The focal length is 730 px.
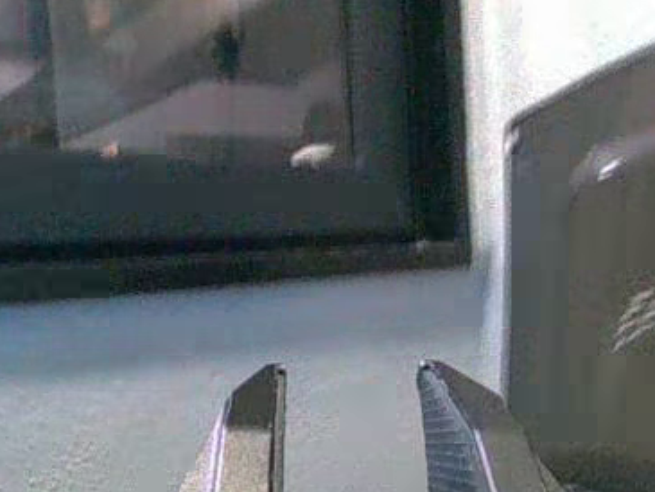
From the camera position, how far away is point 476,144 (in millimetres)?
778

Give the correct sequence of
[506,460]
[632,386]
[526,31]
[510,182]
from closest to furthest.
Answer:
[506,460] < [632,386] < [510,182] < [526,31]

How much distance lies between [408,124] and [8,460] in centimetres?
51.1

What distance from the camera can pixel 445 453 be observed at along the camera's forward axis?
9.4 cm

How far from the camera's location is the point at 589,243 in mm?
497

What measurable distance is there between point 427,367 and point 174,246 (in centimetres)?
53.4

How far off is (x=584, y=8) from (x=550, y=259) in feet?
1.023

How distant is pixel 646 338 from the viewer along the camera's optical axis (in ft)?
1.487

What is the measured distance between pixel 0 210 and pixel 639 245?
0.443 metres

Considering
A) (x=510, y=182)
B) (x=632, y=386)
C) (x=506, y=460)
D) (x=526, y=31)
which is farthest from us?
(x=526, y=31)

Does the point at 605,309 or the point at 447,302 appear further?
the point at 447,302

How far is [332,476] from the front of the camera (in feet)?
2.248

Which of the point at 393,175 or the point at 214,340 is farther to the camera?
the point at 393,175

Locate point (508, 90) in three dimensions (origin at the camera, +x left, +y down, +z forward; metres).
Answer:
(-0.185, -0.159, 0.767)

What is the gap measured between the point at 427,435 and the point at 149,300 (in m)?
0.512

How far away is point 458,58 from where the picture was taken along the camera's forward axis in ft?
2.546

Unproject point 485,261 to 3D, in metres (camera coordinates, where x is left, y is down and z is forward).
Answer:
(-0.169, 0.017, 0.796)

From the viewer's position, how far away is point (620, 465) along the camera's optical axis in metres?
0.452

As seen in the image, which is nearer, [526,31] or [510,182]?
[510,182]

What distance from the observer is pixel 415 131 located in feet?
2.580

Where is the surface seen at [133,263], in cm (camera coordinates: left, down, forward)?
(15.9, 1.4, 58.2)

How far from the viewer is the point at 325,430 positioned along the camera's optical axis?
68.8 cm

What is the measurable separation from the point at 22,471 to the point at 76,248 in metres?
0.173
